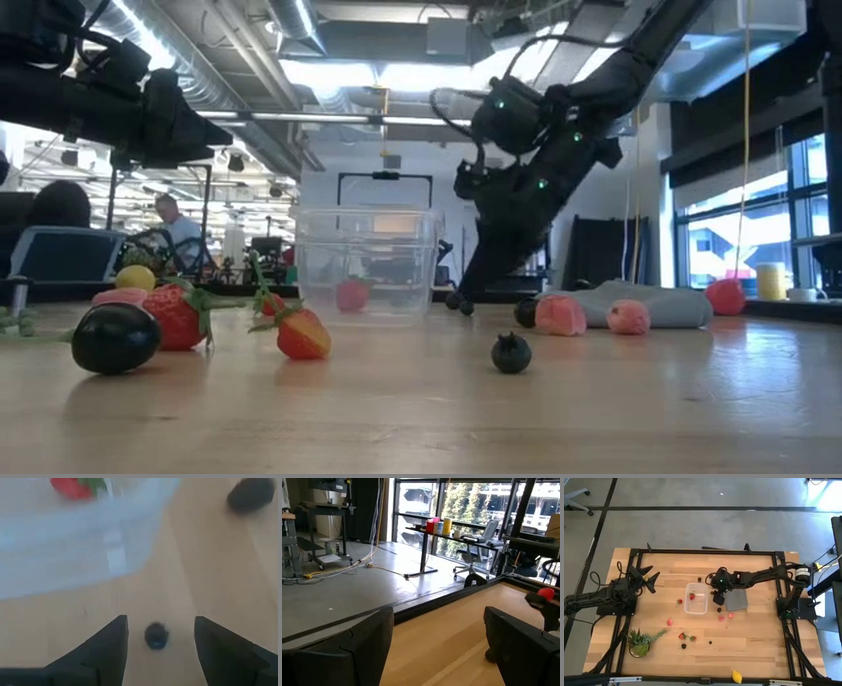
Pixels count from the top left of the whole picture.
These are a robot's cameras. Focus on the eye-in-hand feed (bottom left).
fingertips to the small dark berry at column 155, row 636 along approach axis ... 0.01 m
